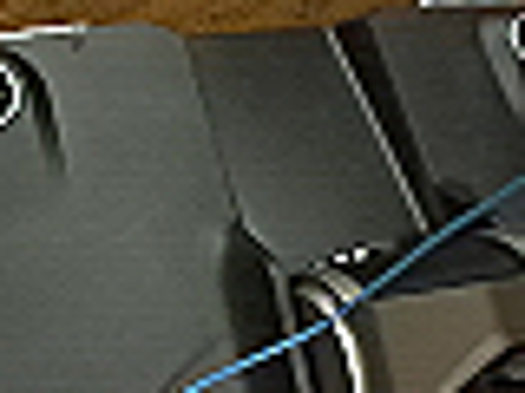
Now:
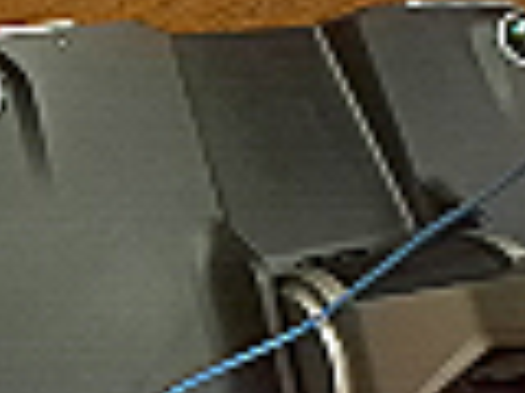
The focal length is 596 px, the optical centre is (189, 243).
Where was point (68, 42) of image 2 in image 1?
[84, 43]
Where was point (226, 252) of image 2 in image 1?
[240, 252]
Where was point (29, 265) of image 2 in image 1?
[46, 265]
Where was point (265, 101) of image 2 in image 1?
[279, 102]
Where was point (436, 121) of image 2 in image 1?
[449, 122]
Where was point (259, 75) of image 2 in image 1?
[272, 76]
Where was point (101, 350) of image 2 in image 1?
[117, 349]
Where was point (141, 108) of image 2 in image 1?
[156, 109]
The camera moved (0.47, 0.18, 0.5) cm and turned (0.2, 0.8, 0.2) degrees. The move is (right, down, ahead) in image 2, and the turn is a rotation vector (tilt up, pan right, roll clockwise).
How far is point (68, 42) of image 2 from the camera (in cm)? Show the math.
Match in image 1: (84, 43)
Lens distortion: small
Corrected for the turn = (84, 43) rotated by (-0.2, -0.8, -0.2) degrees = (75, 45)
Shift in x = 75 − 68 = 7 px, too small to triangulate
Depth by eye ≈ 47.4 cm
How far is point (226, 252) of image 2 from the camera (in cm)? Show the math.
Match in image 1: (240, 252)
Lens distortion: small
Corrected for the turn = (240, 252) rotated by (-0.2, -0.8, -0.2) degrees = (232, 254)
Shift in x = 232 − 226 = 6 px, too small to triangulate
Depth by eye ≈ 45.5 cm
